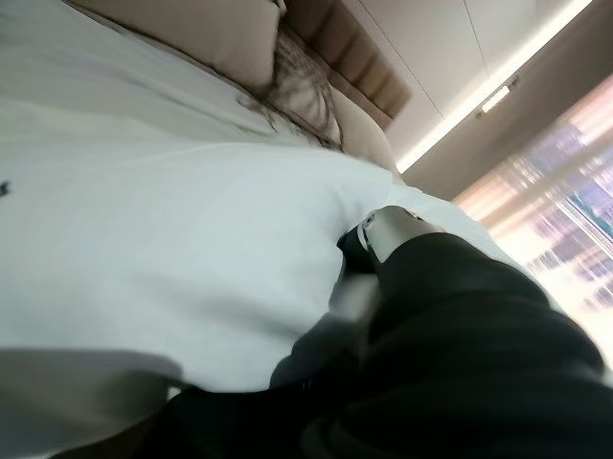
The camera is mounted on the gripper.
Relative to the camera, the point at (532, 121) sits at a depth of 2.2m.
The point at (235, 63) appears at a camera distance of 0.9m.
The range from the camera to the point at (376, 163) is 1.4m.
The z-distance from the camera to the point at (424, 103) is 2.2m.
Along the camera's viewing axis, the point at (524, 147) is 2.3m out.
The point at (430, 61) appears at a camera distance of 1.9m.
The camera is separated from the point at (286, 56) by 1.0m.
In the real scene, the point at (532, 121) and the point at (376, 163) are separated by 1.6m, point to point.
